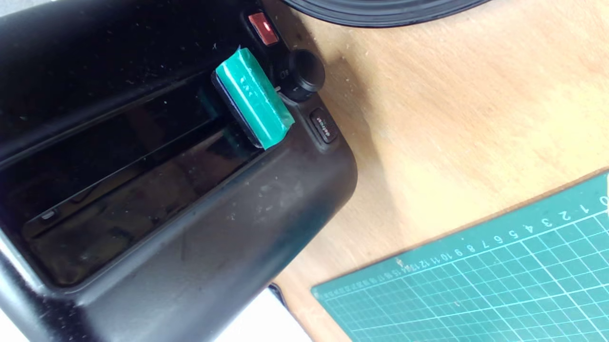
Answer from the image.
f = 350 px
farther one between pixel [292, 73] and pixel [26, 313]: pixel [292, 73]
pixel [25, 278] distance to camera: 13.4 cm
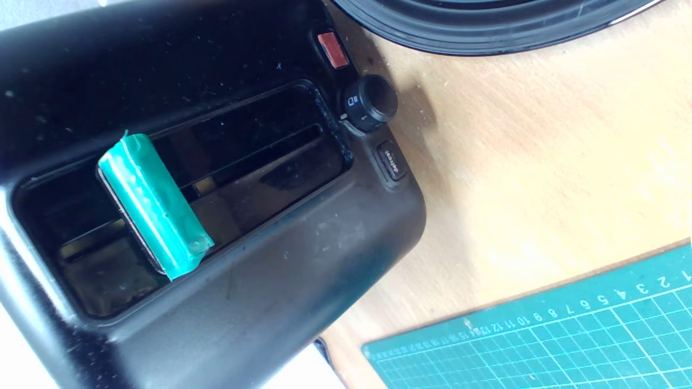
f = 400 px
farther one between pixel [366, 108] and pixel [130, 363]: pixel [366, 108]
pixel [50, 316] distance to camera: 13.8 cm
